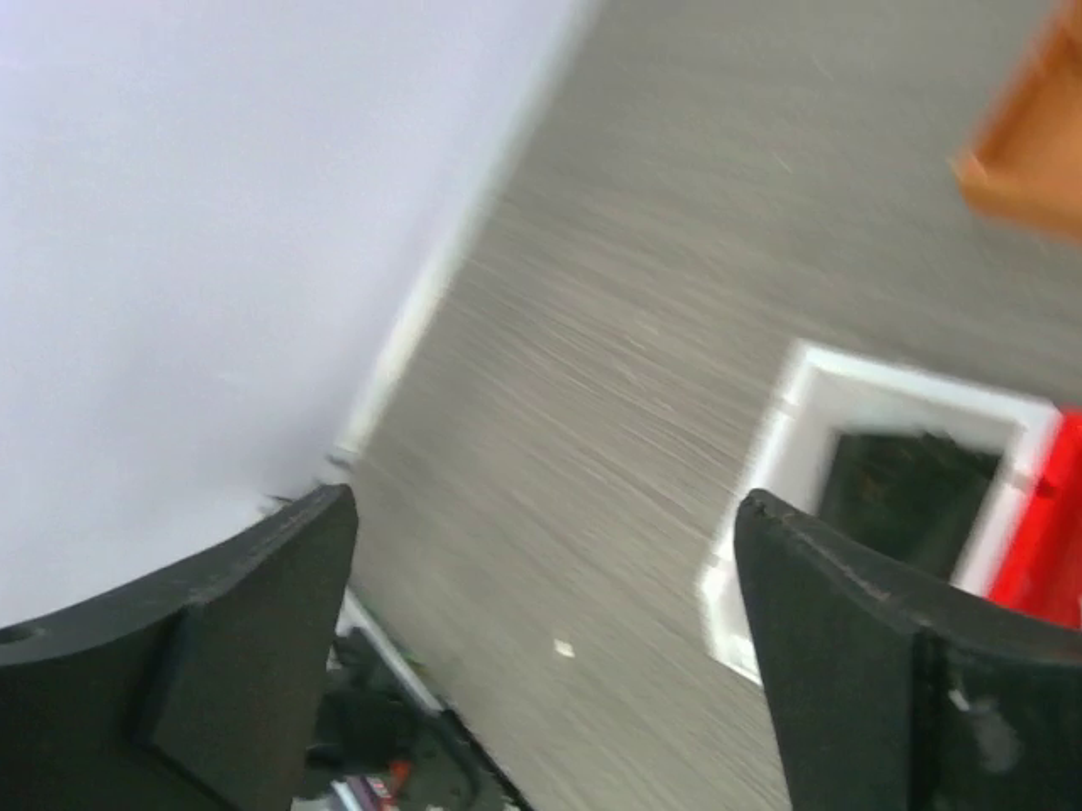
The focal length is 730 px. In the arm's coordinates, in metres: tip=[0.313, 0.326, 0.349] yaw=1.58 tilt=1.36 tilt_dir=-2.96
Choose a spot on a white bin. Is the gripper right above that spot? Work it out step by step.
White bin: at (844, 392)
Where the gripper would land: (920, 646)
Gap right in the image ≈ -0.001 m
Gap up in the image ≈ 0.126 m
Image right, in the arm's axes = (cos(yaw), sin(yaw)) = (cos(1.58), sin(1.58)) = (-0.009, 1.000)
Image up, in the arm's axes = (-sin(yaw), cos(yaw)) = (-1.000, -0.009)
Move = gap right × image right + gap up × image up = -0.001 × (-0.009, 1.000) + 0.126 × (-1.000, -0.009) = (-0.126, -0.002) m
New position = tip + move = (0.313, 0.326) + (-0.126, -0.002) = (0.187, 0.324) m
Distance to move = √((-0.126)² + (-0.002)²) = 0.126 m
Lined up (within 0.02 m)? 0.126 ≥ 0.02, so no
